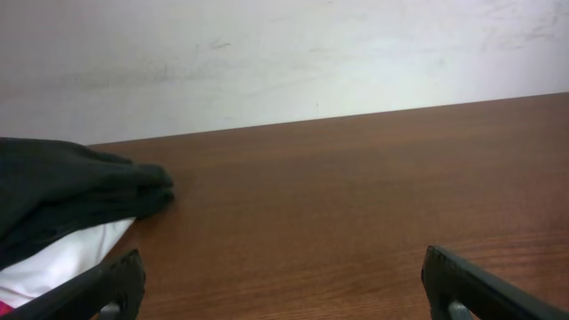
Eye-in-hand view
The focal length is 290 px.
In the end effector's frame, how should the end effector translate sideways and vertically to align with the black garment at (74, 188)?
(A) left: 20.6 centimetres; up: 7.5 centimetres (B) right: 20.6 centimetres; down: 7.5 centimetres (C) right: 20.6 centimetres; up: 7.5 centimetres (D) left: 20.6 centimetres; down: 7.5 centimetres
D
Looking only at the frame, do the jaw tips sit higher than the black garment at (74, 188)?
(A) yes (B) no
B
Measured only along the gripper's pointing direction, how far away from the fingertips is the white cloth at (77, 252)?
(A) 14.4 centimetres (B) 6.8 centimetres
A
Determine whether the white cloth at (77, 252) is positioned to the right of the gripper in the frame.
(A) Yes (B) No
B
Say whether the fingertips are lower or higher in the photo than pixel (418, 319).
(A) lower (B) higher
B
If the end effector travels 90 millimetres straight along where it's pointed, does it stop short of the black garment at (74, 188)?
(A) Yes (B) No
A
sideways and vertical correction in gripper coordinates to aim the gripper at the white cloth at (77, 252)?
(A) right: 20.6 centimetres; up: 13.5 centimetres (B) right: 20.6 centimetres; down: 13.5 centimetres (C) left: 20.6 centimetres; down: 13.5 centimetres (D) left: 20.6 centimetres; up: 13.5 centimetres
C
